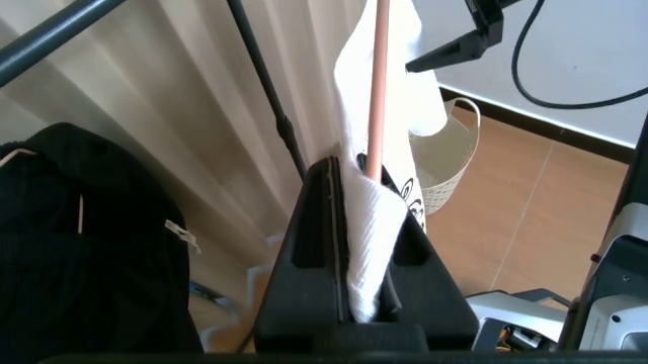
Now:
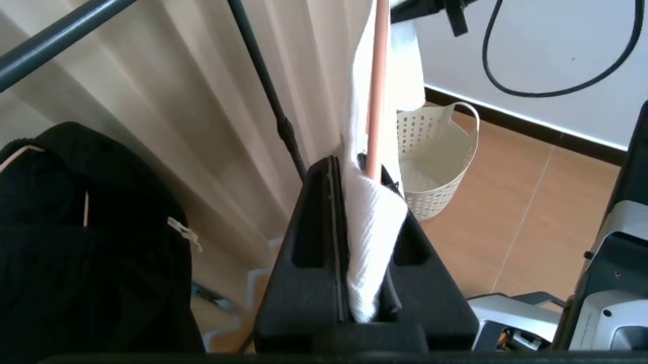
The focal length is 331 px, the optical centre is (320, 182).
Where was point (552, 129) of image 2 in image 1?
[553, 125]
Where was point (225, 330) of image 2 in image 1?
[225, 328]
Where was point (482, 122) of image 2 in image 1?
[483, 118]
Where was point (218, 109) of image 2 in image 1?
[215, 107]
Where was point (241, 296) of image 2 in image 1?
[240, 295]
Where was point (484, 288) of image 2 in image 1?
[483, 285]
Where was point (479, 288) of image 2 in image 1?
[478, 285]
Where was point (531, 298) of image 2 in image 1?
[531, 295]
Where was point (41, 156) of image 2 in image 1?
[33, 159]
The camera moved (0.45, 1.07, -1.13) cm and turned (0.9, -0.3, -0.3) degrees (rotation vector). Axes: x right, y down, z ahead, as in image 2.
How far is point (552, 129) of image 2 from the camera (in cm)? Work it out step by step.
Same point in image 1: (553, 125)
Lens distortion: small
Without the rotation = (553, 125) rotated by (-0.9, 0.3, 0.3) degrees = (555, 131)
Parallax in x = 555 - 552 = 3 px, too small to triangulate
Depth ≈ 142.0 cm
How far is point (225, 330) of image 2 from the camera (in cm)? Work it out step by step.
Same point in image 1: (225, 328)
Lens distortion: small
Without the rotation = (225, 328) rotated by (-0.9, 0.3, 0.3) degrees = (225, 334)
Parallax in y = 334 - 330 = 4 px, too small to triangulate
Depth ≈ 129.6 cm
